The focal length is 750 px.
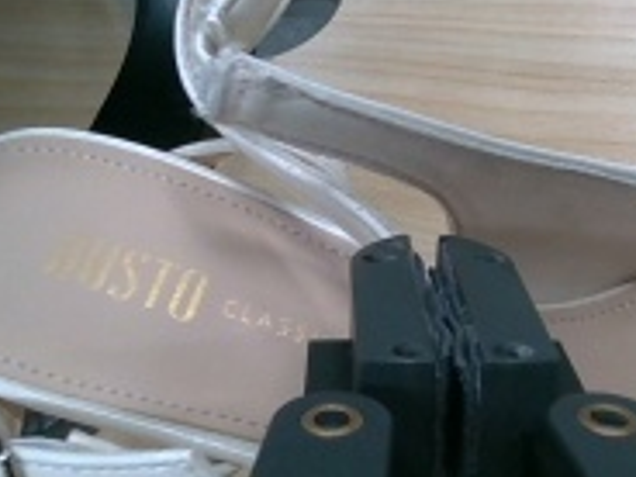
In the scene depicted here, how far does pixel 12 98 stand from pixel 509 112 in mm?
172

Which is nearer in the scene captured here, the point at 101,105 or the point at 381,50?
the point at 381,50

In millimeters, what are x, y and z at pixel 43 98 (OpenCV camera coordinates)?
(-93, -48, 263)

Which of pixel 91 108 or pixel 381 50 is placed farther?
pixel 91 108

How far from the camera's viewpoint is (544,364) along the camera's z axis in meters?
0.08

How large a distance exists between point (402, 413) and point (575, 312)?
96mm

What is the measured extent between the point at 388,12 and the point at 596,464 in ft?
0.65

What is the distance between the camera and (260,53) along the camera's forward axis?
245 mm

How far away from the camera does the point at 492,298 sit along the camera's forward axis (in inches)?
3.52

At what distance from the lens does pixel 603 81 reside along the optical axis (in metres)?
0.20

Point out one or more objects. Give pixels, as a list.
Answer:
- insole (101,264)

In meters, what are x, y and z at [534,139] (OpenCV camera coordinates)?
(0.057, -0.026, 0.195)

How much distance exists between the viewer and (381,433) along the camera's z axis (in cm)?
6.8

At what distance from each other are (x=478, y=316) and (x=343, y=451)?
0.03 m

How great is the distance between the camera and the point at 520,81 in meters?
0.21

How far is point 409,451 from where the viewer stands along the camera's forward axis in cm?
7.8

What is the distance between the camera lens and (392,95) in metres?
0.22
